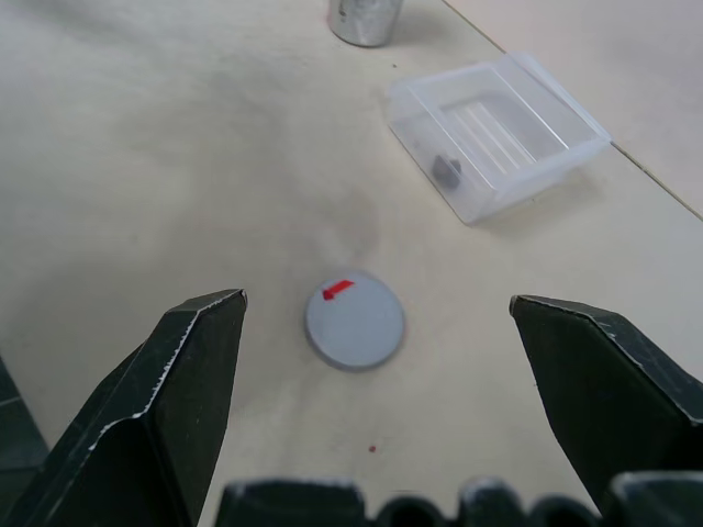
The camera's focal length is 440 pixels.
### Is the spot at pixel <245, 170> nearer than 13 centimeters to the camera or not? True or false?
false

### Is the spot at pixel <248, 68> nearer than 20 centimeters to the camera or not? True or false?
false

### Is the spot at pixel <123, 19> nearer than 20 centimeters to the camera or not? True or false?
false

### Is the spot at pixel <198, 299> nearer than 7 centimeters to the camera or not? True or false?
false

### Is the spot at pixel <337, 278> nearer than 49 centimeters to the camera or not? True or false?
true

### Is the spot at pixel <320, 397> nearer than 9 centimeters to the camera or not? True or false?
false

